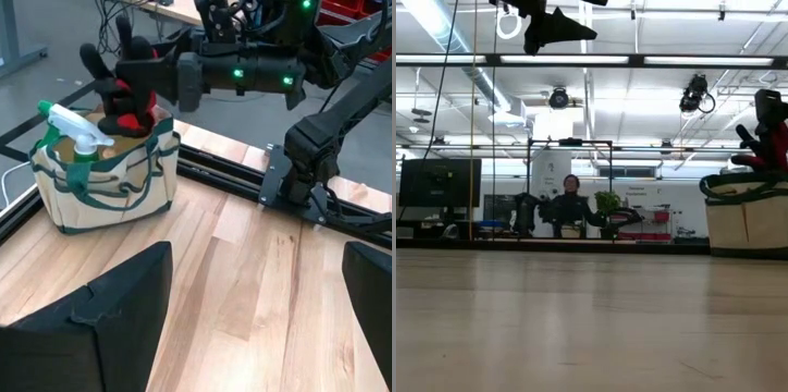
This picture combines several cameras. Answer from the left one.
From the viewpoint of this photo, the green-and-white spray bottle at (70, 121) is 415 millimeters away.
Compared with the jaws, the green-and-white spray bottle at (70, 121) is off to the left.
